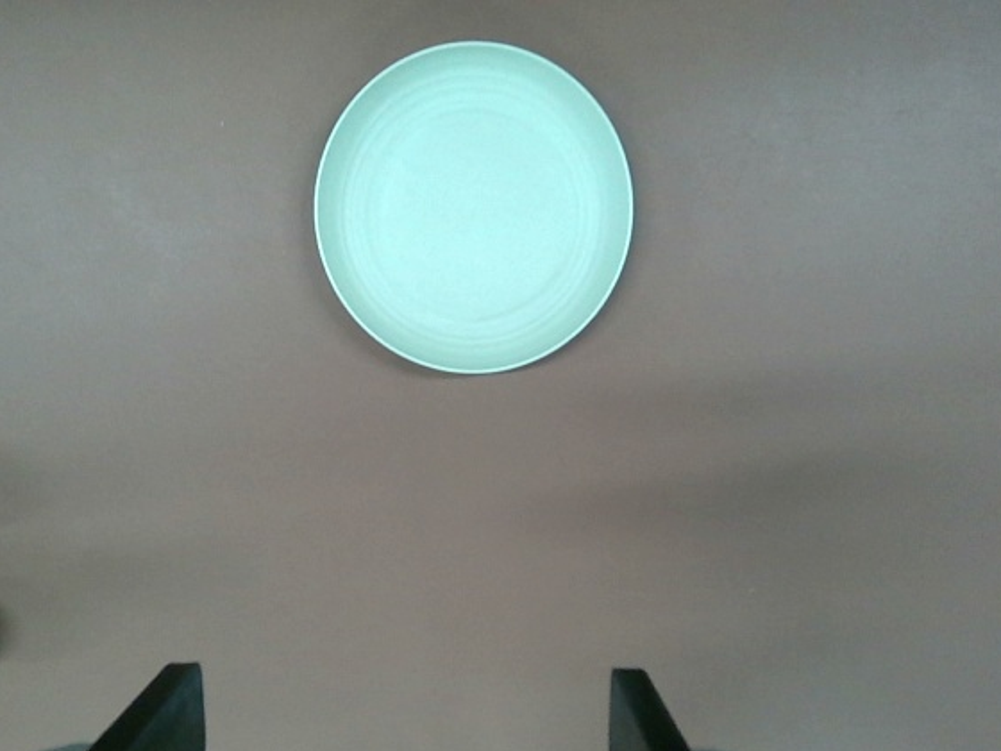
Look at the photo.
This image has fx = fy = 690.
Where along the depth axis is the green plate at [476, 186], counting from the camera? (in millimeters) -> 506 mm.
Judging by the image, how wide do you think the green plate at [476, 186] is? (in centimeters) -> 22.8 cm.
